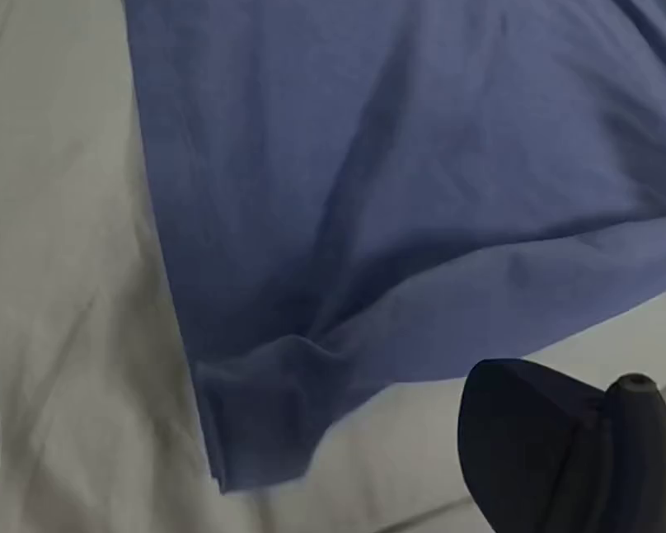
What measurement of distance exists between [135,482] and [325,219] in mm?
114

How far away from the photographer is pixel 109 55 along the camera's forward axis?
166 mm

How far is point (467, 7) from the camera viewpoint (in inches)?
10.56

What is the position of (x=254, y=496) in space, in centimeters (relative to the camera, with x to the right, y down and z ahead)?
(-2.2, 7.6, 14.3)

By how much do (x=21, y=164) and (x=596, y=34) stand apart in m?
0.423

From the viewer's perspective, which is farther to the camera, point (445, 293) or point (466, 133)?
point (466, 133)

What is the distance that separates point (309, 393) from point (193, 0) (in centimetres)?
18.0

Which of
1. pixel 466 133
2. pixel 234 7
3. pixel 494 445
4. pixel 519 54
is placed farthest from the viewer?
pixel 519 54

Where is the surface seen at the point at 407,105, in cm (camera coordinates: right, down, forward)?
(3.8, -7.5, 21.5)

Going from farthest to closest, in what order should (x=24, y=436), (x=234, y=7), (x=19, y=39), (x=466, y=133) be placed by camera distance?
(x=466, y=133) → (x=234, y=7) → (x=19, y=39) → (x=24, y=436)

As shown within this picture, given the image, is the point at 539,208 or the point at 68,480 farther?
the point at 539,208

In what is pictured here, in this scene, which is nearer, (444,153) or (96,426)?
(96,426)

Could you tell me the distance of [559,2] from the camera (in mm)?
328

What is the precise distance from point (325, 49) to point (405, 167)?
0.070 meters

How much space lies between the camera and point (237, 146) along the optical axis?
17.5cm

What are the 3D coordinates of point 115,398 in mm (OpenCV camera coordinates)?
(-65, 44, 134)

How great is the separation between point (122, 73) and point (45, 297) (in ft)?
0.319

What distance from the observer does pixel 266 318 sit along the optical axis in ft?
0.526

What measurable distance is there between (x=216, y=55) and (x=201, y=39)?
0.011 meters

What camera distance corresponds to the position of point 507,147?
0.235 meters

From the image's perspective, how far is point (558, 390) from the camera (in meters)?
0.081

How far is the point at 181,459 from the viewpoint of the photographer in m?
0.137

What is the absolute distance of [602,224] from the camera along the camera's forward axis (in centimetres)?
24.7
